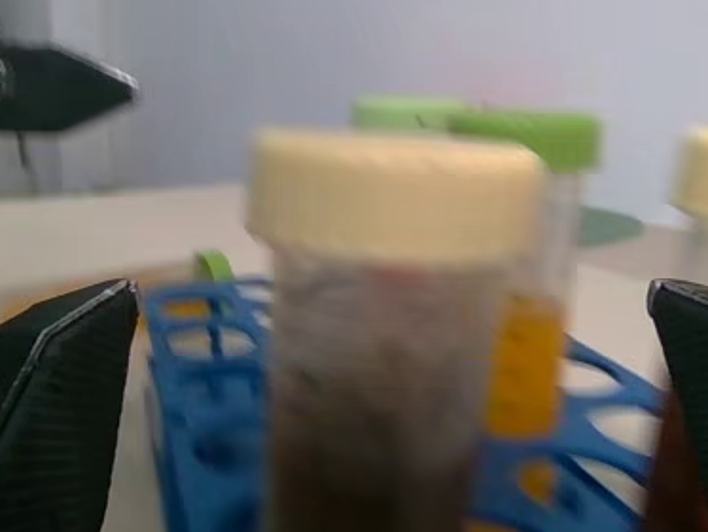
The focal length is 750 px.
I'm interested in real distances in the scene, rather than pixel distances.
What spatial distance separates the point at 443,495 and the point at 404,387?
0.016m

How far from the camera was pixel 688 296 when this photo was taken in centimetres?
9.0

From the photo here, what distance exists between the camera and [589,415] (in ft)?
0.605

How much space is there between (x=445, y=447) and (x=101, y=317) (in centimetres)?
4.3

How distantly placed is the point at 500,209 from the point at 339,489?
4.0 centimetres

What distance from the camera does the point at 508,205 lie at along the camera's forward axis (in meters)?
0.078

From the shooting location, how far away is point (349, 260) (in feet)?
0.272

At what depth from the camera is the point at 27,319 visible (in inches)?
3.02

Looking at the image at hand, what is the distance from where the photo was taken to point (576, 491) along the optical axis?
0.503 ft

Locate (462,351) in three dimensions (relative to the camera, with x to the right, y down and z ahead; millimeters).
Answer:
(12, 9, 83)

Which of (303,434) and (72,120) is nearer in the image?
(303,434)

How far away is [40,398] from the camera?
6.8 centimetres

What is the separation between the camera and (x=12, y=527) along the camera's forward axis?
0.203 feet

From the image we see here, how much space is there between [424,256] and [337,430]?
0.026 metres

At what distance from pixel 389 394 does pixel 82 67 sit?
153 millimetres

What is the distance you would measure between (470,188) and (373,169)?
0.033ft

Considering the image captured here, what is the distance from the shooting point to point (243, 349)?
0.752ft

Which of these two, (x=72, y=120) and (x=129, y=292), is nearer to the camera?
(x=129, y=292)

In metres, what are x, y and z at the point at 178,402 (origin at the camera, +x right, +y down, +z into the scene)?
(-0.043, 0.034, 0.184)

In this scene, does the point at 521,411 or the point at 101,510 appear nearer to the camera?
the point at 101,510

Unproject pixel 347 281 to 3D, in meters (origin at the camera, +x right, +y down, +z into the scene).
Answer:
(-0.001, 0.002, 0.084)
